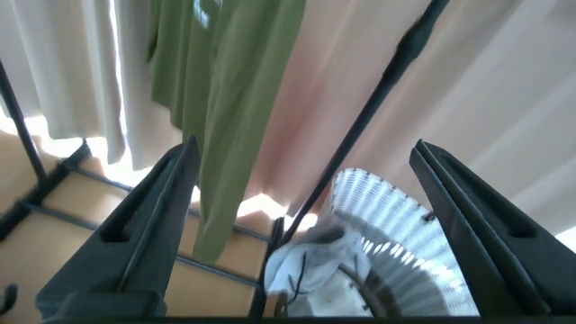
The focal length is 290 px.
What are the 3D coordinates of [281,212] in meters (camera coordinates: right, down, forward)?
(-0.018, 0.188, 1.070)

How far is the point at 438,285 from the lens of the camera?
2.363 feet

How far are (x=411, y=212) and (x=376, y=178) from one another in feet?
0.416

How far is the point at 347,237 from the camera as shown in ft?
1.756

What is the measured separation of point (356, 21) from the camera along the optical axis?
612 millimetres

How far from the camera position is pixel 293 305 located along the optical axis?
2.000ft

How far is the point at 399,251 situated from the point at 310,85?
51.1 centimetres

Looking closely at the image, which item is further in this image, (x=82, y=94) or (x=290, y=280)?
(x=82, y=94)

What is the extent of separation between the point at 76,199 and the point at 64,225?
0.086m

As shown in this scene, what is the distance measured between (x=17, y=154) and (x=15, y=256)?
335mm

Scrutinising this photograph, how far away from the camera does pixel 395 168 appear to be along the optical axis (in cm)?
77.5

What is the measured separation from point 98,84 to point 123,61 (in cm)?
11.5

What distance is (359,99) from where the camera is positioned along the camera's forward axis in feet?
2.535

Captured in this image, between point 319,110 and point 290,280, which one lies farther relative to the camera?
point 319,110

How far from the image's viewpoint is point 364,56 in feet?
2.225

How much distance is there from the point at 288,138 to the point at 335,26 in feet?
1.179

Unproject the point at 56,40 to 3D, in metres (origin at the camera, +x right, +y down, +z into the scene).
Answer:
(-0.548, -0.288, 0.679)

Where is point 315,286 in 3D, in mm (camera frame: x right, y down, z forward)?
(59, 250, 581)

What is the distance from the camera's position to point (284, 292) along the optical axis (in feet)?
1.961

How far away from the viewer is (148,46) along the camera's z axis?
2.226 ft
